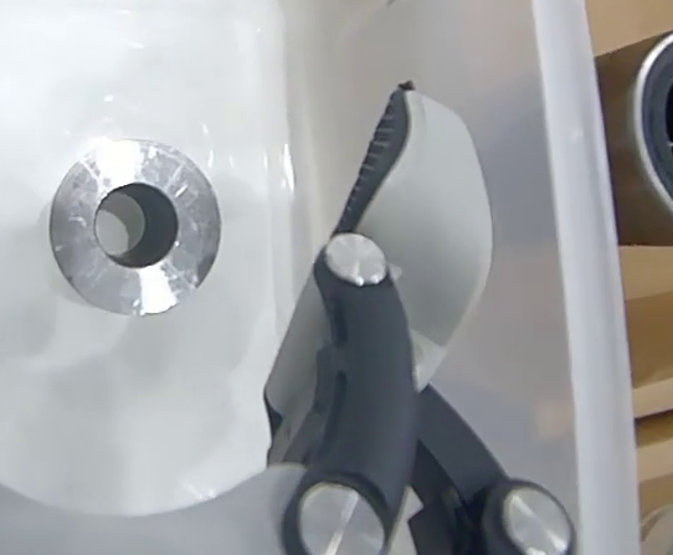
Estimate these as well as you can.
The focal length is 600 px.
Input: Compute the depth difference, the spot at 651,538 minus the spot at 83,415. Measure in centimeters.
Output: about 6.9 cm
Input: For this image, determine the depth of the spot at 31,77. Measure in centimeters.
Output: about 15.6 cm
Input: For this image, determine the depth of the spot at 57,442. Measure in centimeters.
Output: about 17.0 cm
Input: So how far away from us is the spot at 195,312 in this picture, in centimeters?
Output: about 18.4 cm
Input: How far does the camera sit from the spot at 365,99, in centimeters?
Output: about 15.8 cm
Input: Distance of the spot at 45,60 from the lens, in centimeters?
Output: about 15.7 cm
